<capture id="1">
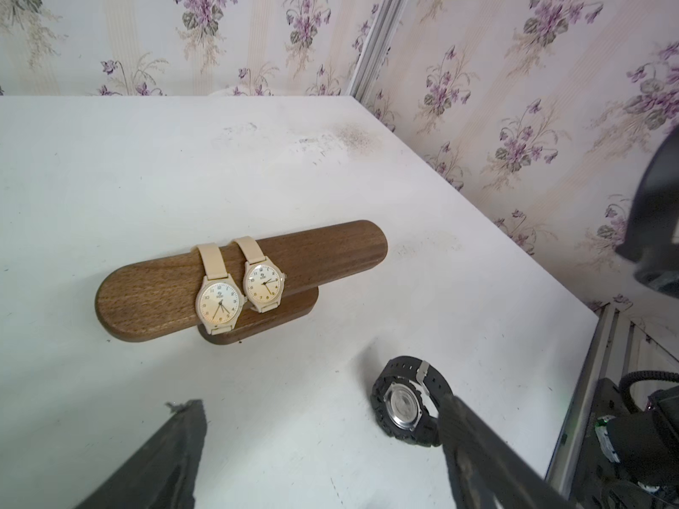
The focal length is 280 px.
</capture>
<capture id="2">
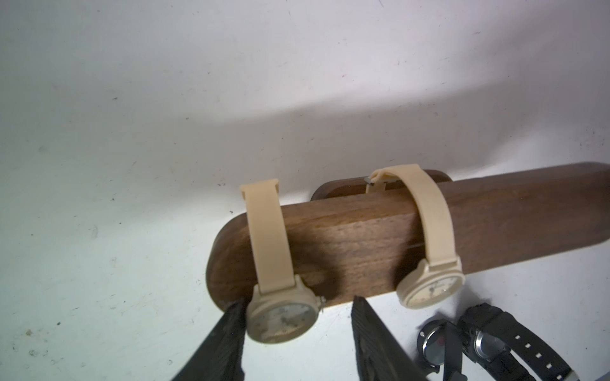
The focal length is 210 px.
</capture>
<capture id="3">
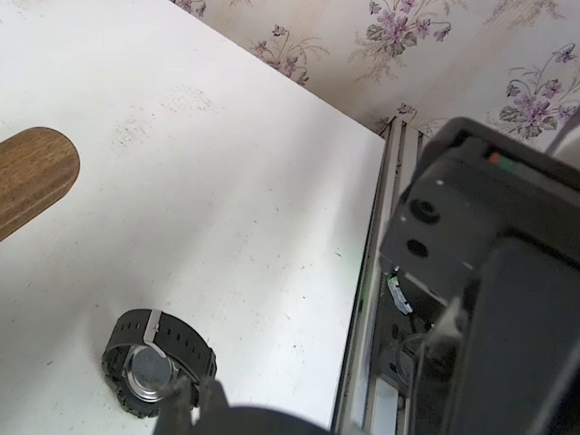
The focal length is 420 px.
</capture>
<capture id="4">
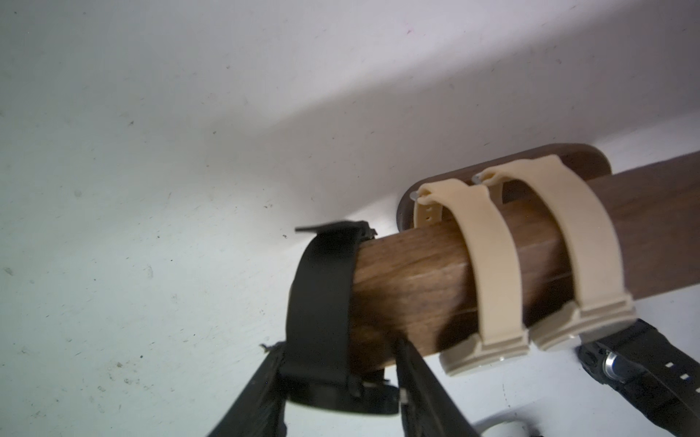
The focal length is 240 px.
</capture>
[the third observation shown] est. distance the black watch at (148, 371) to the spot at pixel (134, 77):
12.7 inches
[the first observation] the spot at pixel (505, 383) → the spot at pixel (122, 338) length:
16.1 inches
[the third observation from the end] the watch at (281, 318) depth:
3.3 inches
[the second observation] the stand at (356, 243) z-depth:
3.7 inches
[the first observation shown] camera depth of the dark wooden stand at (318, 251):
10.5 inches
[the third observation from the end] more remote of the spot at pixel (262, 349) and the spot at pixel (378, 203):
The spot at pixel (262, 349)
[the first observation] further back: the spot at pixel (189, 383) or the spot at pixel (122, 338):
The spot at pixel (189, 383)
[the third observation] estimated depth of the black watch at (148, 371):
11.5 inches
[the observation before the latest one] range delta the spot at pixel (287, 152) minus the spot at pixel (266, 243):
3.8 inches
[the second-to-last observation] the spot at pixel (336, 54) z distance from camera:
26.7 inches
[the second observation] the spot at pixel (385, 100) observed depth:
7.1 inches
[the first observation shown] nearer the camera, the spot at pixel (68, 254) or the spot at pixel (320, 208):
The spot at pixel (68, 254)
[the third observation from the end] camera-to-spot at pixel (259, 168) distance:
6.6 inches
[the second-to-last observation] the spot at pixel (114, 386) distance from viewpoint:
11.4 inches
